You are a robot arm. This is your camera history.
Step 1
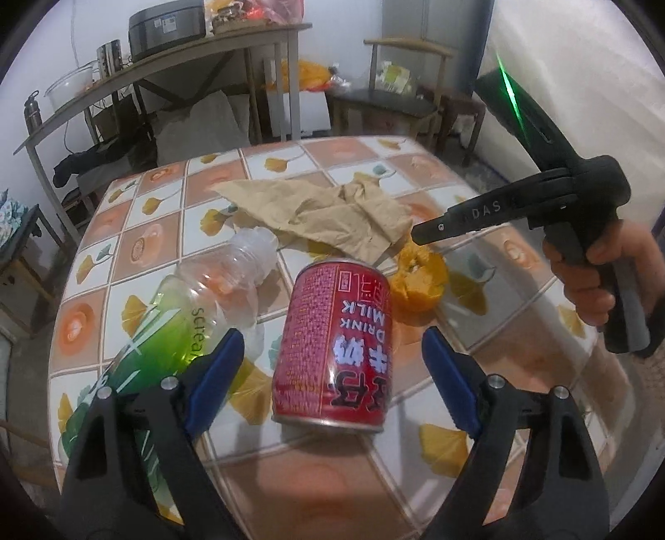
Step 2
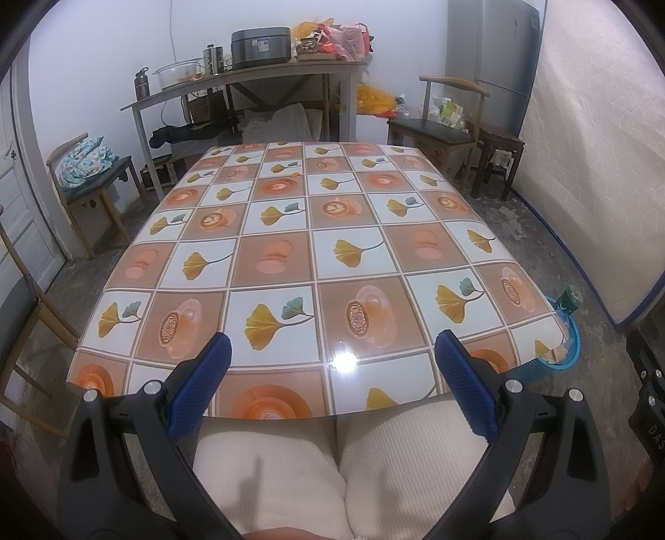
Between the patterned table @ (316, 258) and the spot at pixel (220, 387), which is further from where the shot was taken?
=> patterned table @ (316, 258)
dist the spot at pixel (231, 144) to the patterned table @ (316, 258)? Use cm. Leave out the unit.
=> 123
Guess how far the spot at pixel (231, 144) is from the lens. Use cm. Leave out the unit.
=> 121
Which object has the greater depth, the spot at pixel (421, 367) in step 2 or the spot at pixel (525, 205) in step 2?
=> spot at pixel (525, 205) in step 2
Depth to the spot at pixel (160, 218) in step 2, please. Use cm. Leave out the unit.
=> 37
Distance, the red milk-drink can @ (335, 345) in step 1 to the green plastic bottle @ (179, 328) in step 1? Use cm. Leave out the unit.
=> 8
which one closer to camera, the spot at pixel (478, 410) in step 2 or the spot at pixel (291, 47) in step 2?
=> spot at pixel (478, 410) in step 2
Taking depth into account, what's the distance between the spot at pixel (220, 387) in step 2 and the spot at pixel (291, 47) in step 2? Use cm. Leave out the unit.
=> 130
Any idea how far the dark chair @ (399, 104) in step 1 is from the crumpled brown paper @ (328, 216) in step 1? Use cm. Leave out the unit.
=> 94
